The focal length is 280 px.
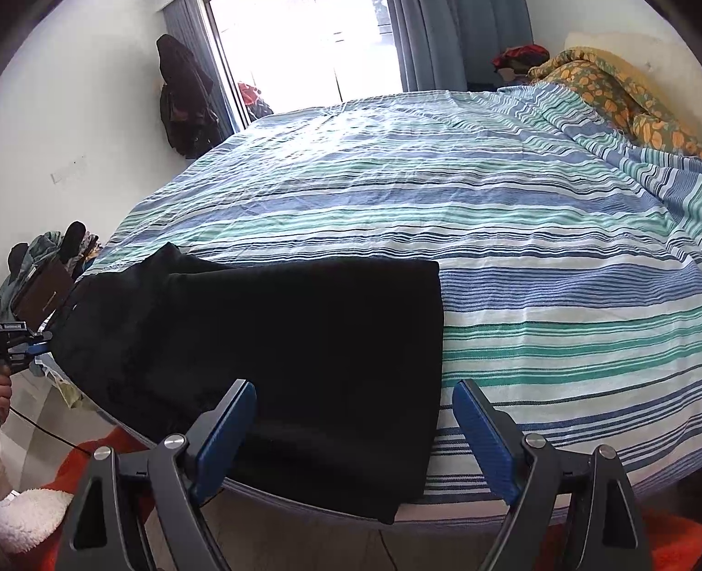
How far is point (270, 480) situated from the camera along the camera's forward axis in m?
0.135

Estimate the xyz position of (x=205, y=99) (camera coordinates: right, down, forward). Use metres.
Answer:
(-1.261, -1.654, 1.855)

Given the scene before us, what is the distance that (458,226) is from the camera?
29.5 centimetres

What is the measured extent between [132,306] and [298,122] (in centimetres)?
122.4

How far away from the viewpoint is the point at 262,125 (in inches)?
52.55

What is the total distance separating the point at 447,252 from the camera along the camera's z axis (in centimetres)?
26.0

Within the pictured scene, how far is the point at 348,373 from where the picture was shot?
177 mm

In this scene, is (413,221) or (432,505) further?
(413,221)

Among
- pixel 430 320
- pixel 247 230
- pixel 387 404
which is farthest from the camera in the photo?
pixel 247 230

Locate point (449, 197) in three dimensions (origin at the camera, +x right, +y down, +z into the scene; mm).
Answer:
(134, -122, 360)

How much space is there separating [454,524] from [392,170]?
48.7 centimetres

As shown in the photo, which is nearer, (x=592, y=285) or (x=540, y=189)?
(x=592, y=285)

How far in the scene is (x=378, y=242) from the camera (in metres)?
0.295

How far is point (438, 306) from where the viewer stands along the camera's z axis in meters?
0.201

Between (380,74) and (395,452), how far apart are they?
2.806 m

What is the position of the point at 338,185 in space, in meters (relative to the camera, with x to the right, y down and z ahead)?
(-0.020, -0.163, 0.446)

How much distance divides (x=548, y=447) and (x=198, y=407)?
0.204m

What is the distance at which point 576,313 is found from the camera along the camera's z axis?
168mm

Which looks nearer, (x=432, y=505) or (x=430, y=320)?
(x=432, y=505)

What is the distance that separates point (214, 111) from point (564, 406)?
117.10 inches

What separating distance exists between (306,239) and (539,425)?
0.294m

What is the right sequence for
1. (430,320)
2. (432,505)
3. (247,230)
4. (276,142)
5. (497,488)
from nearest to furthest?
(497,488) < (432,505) < (430,320) < (247,230) < (276,142)
